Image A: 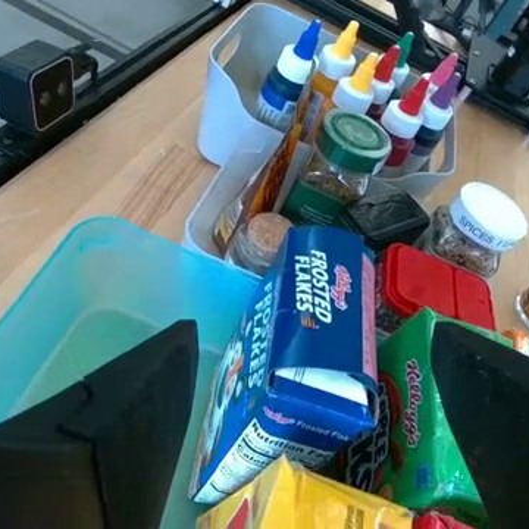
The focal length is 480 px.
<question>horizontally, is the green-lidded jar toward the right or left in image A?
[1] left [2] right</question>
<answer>2</answer>
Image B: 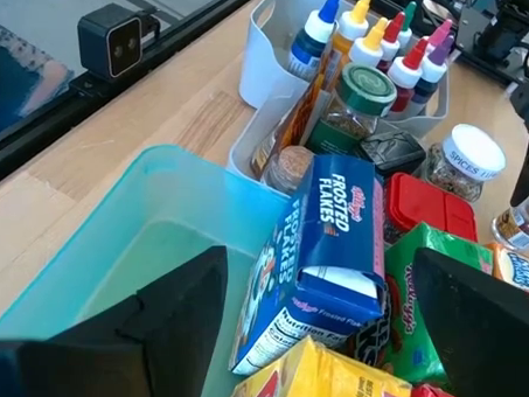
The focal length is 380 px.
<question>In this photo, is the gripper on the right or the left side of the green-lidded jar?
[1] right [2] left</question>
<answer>2</answer>
